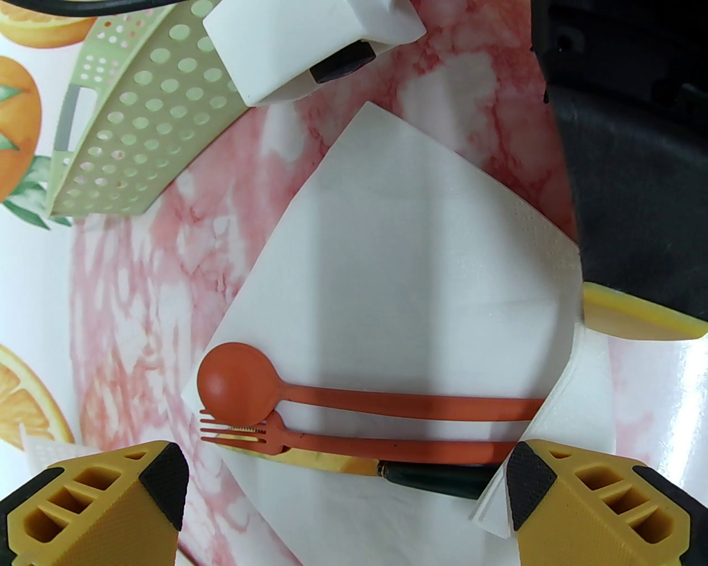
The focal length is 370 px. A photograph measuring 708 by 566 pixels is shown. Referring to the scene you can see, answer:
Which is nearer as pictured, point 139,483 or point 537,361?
point 139,483

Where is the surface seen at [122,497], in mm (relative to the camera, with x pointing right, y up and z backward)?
(-48, -46, -59)

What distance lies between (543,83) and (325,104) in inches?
3.83

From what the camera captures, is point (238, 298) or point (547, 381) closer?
point (547, 381)

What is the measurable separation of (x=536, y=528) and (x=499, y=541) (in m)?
0.05

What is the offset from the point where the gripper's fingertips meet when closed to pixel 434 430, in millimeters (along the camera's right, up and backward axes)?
(37, -7, -32)

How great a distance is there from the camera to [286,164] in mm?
169

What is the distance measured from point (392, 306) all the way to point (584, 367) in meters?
0.07

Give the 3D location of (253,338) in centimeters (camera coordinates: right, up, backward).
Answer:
(-4.5, -2.6, -17.6)

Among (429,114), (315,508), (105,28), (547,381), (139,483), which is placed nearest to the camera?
(139,483)

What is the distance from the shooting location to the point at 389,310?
0.14 meters

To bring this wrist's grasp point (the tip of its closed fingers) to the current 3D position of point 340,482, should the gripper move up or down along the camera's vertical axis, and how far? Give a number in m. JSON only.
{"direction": "down", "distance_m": 0.041}

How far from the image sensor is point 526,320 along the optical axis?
0.11m

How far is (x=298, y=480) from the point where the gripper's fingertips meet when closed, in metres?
0.09

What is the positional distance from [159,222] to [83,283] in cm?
21.3

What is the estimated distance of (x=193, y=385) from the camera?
0.21 m

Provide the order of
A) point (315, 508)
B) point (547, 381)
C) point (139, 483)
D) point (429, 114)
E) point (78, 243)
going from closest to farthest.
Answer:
point (139, 483)
point (547, 381)
point (429, 114)
point (315, 508)
point (78, 243)

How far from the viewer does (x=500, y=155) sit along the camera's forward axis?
0.12 meters

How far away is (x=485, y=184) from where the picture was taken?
4.64 inches

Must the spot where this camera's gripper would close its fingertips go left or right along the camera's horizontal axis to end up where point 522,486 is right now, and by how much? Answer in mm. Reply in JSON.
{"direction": "right", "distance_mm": 54}

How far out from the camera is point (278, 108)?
0.573 feet

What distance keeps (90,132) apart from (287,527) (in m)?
0.23

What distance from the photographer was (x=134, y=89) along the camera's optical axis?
5.26 inches

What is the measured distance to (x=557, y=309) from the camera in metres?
0.10

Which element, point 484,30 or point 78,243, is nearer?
point 484,30

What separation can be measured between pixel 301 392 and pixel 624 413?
0.419 feet

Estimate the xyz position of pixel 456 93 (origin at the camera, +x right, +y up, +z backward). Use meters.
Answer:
(0.042, 0.073, -0.123)
